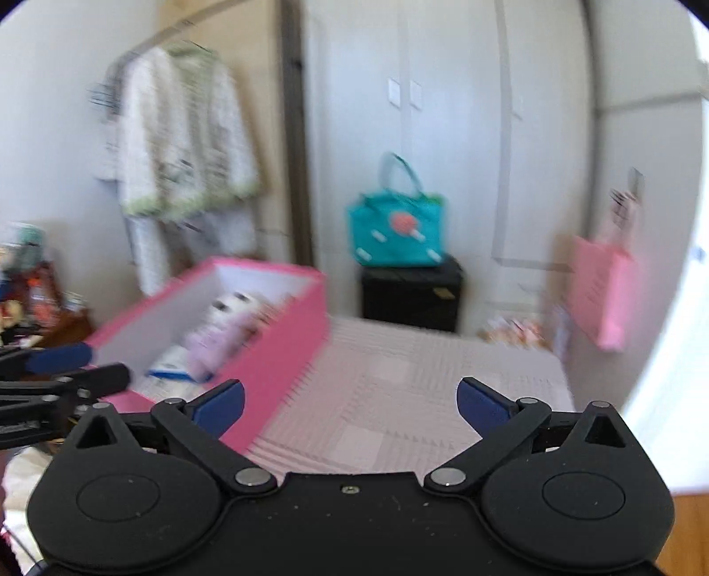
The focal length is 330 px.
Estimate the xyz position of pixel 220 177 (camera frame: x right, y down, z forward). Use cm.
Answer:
(-48.7, -48.8, 110.8)

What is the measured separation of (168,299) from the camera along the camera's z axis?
42.2 cm

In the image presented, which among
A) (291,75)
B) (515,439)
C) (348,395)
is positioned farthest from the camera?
(291,75)

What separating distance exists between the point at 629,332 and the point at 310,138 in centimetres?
120.2

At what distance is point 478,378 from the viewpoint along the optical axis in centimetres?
41.6

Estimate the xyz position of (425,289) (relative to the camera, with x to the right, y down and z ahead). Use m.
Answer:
(0.242, -0.058, 1.034)

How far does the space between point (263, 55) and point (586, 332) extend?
154.4cm

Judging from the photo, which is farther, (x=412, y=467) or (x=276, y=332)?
(x=276, y=332)

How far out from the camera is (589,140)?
845 millimetres

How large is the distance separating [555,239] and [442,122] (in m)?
0.60

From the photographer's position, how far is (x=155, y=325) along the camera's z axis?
1.321 feet

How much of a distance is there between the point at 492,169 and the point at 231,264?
3.100 feet

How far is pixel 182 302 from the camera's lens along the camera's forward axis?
1.475ft

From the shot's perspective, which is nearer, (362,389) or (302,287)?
(362,389)

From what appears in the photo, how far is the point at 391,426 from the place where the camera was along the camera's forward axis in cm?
35.3

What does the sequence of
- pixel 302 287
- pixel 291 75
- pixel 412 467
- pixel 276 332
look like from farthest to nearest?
pixel 291 75 > pixel 302 287 > pixel 276 332 > pixel 412 467

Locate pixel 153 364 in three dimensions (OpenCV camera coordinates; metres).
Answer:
(-0.279, 0.081, 0.406)

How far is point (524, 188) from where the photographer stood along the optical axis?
3.303ft

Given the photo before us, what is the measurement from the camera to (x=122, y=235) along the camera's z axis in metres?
1.34

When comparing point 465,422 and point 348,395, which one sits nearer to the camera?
point 465,422

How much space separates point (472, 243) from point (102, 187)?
5.455 feet

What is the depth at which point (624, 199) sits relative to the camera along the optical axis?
0.64m

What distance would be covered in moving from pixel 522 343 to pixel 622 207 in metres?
0.67
